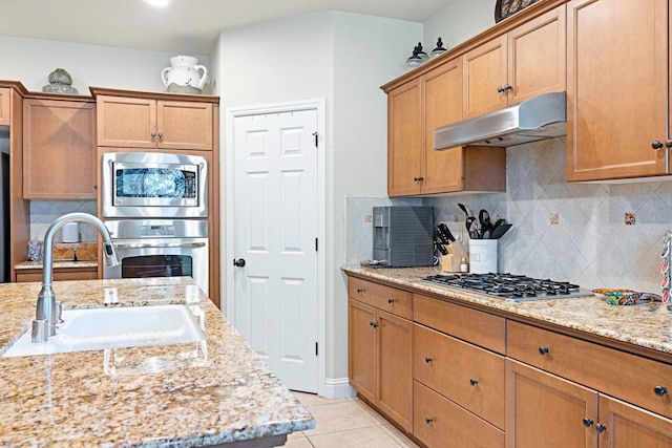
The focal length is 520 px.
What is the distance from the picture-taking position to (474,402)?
2217mm

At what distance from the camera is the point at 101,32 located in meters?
3.99

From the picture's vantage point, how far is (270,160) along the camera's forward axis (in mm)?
3744

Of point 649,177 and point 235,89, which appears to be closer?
point 649,177

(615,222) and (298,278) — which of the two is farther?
(298,278)

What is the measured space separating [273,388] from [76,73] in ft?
13.6

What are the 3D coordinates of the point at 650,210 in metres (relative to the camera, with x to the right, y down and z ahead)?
(1.28, -0.06, 2.11)

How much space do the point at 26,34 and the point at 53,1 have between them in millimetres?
809

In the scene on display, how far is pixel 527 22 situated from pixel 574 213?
917 millimetres

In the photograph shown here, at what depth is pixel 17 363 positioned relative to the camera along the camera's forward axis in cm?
116

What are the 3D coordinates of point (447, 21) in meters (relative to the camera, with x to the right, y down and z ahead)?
(0.76, -1.37, 3.50)

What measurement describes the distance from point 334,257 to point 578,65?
6.60ft

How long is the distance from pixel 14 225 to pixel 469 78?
10.8 ft

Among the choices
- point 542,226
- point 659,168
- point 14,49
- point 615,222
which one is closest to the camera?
point 659,168

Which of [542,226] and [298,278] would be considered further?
[298,278]

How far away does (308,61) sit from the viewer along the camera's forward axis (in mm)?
3668

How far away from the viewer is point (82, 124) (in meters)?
4.02

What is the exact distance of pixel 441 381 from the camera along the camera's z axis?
247cm

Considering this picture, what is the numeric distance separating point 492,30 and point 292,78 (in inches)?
62.4

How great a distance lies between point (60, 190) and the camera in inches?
157

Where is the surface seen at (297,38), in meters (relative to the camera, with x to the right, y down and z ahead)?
(-0.27, -1.33, 3.70)

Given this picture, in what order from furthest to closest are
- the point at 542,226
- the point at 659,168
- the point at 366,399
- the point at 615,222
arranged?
the point at 366,399, the point at 542,226, the point at 615,222, the point at 659,168

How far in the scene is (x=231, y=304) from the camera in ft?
12.5
